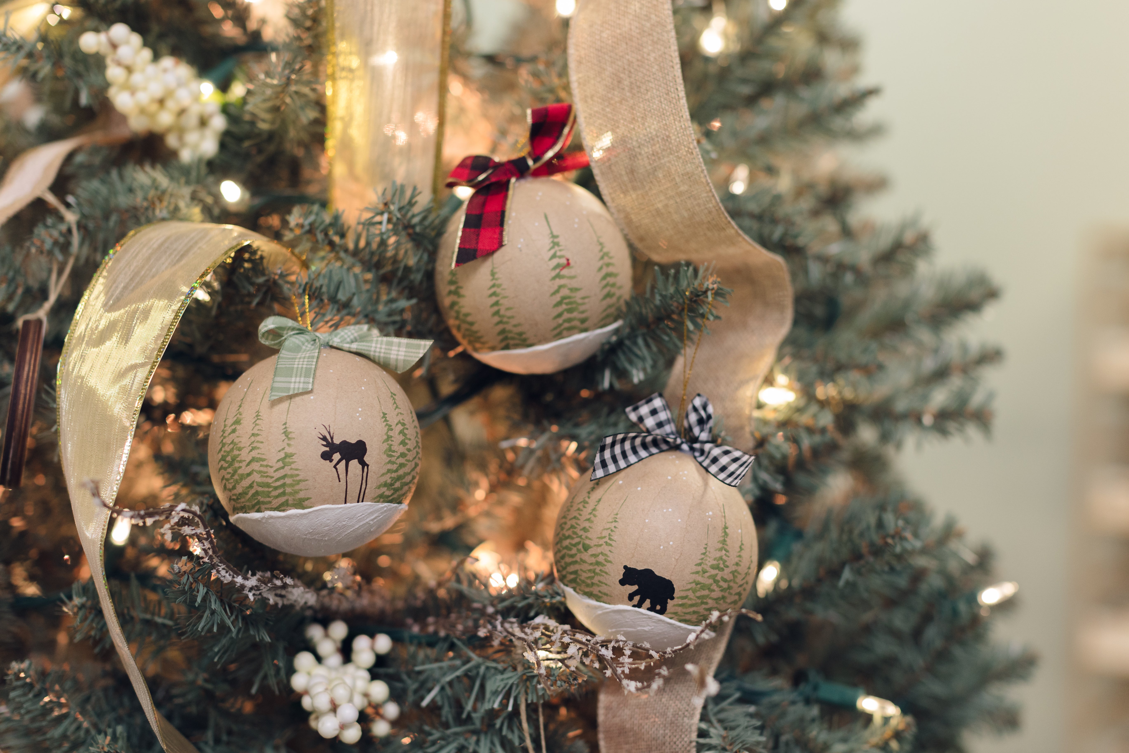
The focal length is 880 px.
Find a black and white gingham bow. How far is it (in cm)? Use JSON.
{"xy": [671, 439], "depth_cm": 43.6}
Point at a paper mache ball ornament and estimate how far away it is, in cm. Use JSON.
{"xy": [532, 260], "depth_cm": 42.8}
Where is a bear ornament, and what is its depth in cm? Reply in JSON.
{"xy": [657, 529], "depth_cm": 40.7}
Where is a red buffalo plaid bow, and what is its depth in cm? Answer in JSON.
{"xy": [504, 176], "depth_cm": 45.7}
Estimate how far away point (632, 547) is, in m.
0.407
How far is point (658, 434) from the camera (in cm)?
43.4
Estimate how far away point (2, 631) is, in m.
0.496
